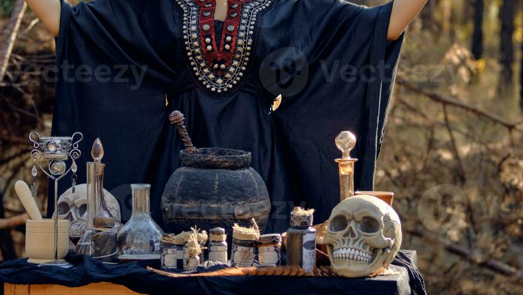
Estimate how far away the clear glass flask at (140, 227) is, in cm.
312.9
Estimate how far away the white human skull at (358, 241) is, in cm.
285.2
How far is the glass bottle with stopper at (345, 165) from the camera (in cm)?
320.1
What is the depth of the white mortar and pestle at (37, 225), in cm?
315.0
